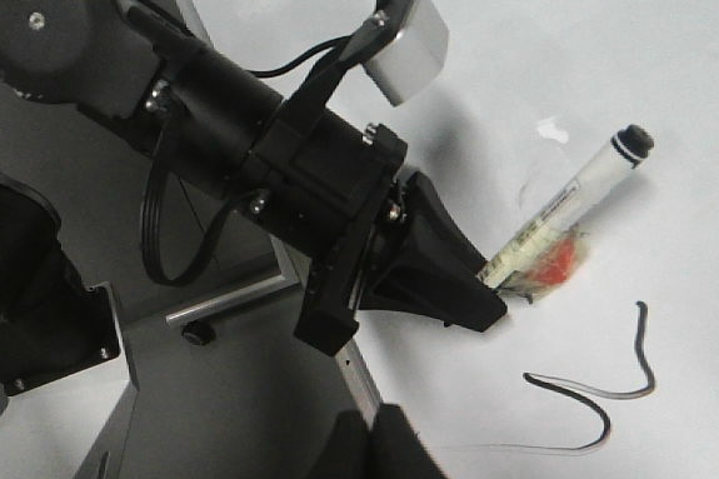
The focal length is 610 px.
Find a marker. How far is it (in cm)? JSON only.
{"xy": [615, 161], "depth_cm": 25.0}
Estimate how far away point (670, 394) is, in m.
0.253
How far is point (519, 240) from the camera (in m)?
0.285
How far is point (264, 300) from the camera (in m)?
1.349
